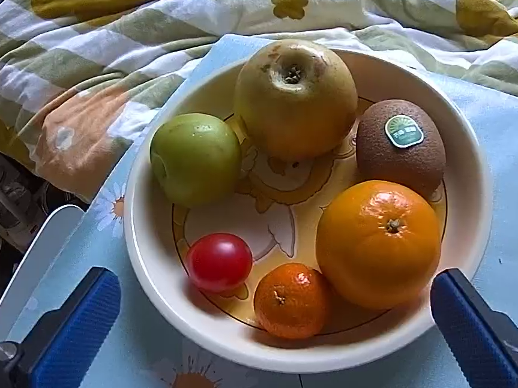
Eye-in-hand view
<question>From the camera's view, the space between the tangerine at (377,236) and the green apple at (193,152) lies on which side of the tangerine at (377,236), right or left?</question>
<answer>left</answer>
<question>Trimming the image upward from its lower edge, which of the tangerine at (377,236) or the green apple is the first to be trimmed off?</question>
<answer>the tangerine</answer>
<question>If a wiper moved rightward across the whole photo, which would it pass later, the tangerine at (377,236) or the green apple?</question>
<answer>the tangerine</answer>
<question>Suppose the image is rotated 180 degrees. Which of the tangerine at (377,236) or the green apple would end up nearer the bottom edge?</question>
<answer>the green apple</answer>
